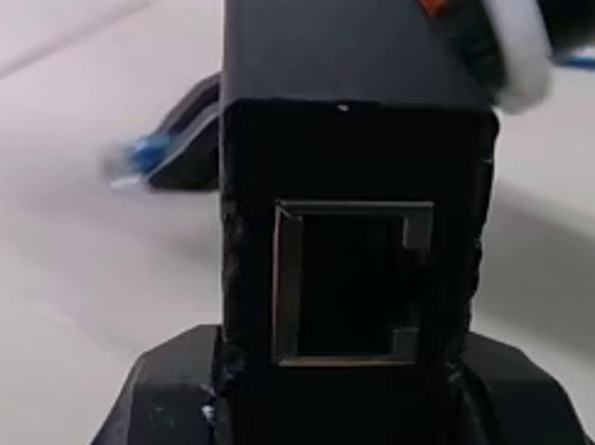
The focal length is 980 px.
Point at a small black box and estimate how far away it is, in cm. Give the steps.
Location: (357, 124)
Opposite edges: (225, 315), (468, 317)
Apparent size = √((468 − 225)² + (317 − 315)²) = 243 px
True size ≈ 2.0 cm
Depth = focal length × true size ÷ apparent size = 980 × 2.0 ÷ 243 = 8.1 cm
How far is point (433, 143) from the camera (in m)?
0.075
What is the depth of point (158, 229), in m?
0.273
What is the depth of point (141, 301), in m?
0.250
